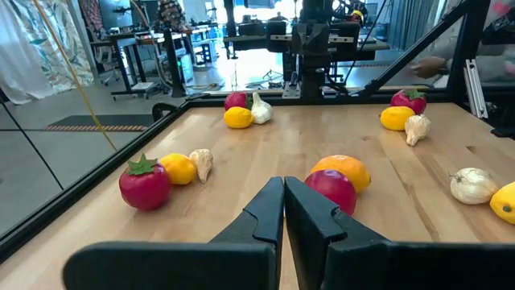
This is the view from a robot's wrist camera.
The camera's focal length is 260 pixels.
Input: State the distance between the gripper fingertips and the garlic bulb @ (475, 188). Measure in inches.
Output: 12.9in
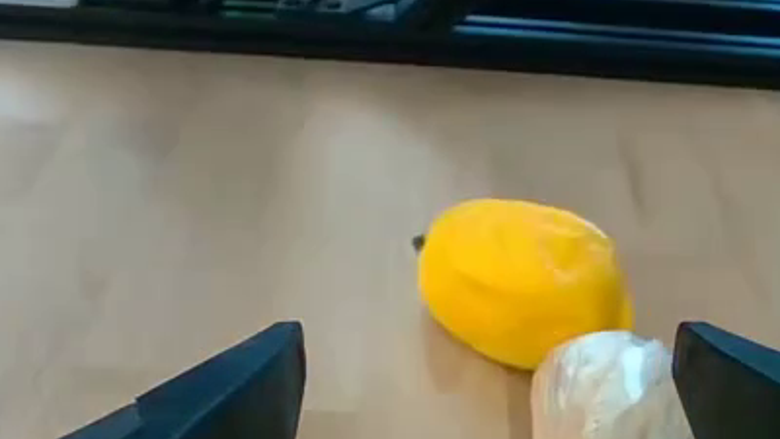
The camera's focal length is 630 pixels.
Input: State the distance between the gripper fingertips and the whitish garlic bulb @ (605, 404). Measure in inches.
Output: 2.4in
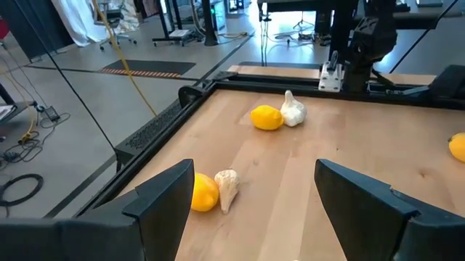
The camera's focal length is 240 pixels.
Input: State the distance between the gripper fingertips and the lemon @ (267, 118). Measure in inches.
Output: 14.9in
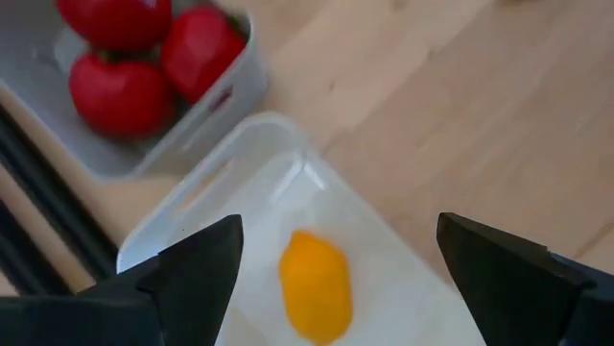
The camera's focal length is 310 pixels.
Input: State the distance between the gripper fingertips and the tomato @ (122, 25). Measure in inches.
Output: 7.5in
